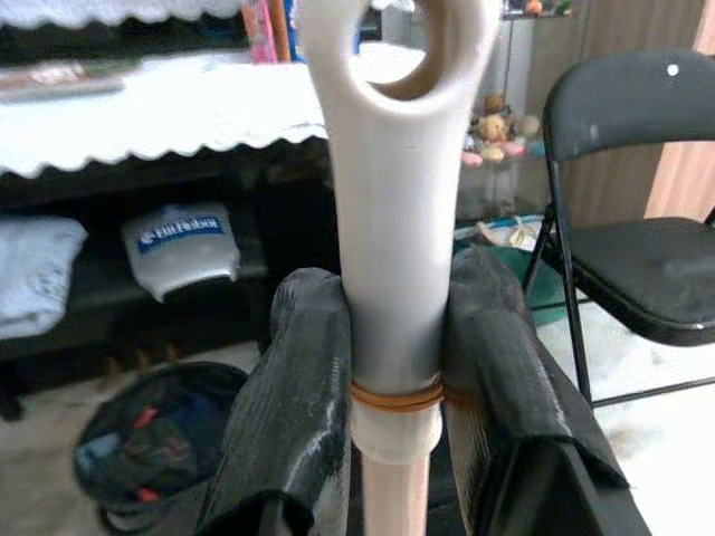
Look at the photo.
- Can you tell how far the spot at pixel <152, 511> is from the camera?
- 65.7 centimeters
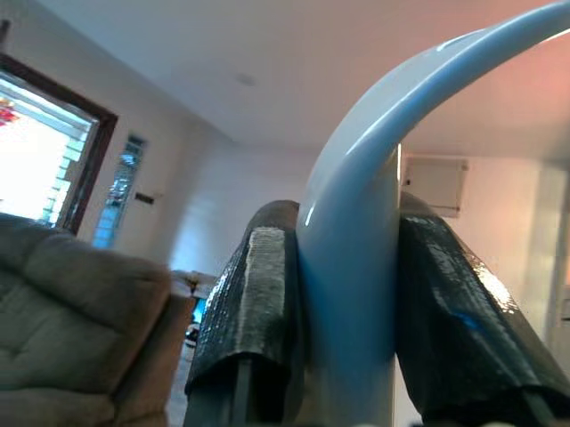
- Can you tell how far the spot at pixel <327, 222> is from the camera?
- 6.5 centimeters
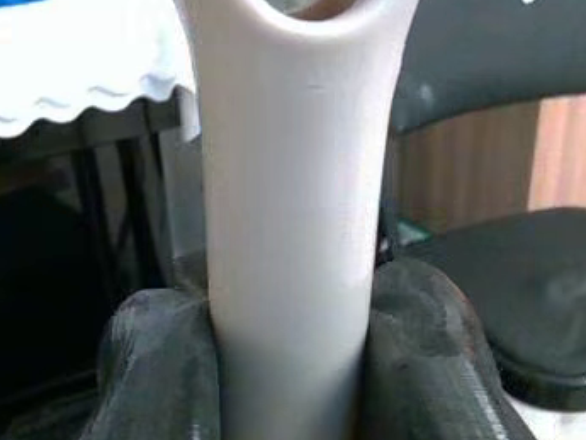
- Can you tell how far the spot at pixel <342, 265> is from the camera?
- 7.9 centimeters
